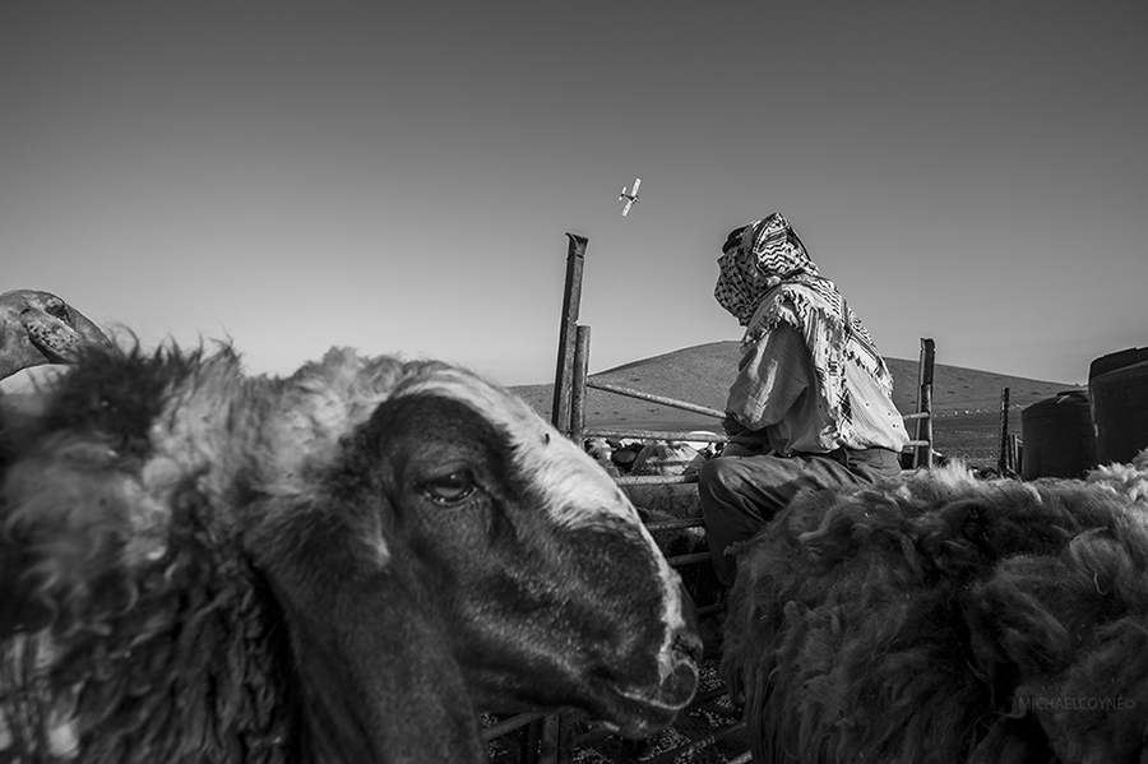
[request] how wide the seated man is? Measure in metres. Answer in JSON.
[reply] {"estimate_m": 0.51}
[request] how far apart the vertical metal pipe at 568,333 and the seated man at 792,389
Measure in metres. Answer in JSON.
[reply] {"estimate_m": 0.76}
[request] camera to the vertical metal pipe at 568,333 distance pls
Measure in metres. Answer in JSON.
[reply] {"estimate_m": 2.49}
